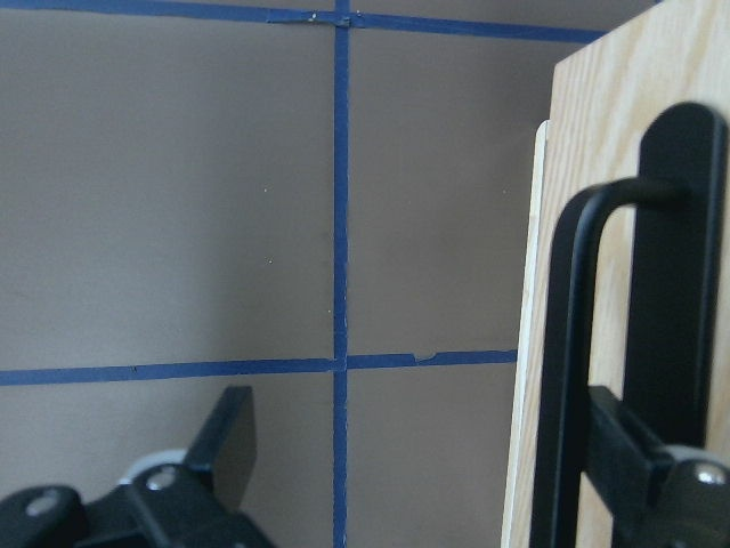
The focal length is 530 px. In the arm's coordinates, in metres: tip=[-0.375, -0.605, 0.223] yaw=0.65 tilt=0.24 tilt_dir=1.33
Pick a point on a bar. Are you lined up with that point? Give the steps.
Bar: at (570, 344)
Where the gripper would land: (339, 309)
Error right in the image: about 0.033 m
Error up in the image: about 0.022 m (measured in the arm's xy plane; from this camera angle, the point appears below the landing spot)
Image right, in the arm's axes = (cos(yaw), sin(yaw)) = (cos(0.65), sin(0.65)) = (0.796, 0.605)
Image up, in the arm's axes = (-sin(yaw), cos(yaw)) = (-0.605, 0.796)
Move = error right * image right + error up * image up = 0.033 * (0.796, 0.605) + 0.022 * (-0.605, 0.796) = (0.013, 0.037) m
New position = tip + move = (-0.375, -0.605) + (0.013, 0.037) = (-0.362, -0.568) m
Length of the move = sqrt(0.013^2 + 0.037^2) = 0.039 m
Lined up (within 0.02 m)? 0.039 >= 0.02, so no
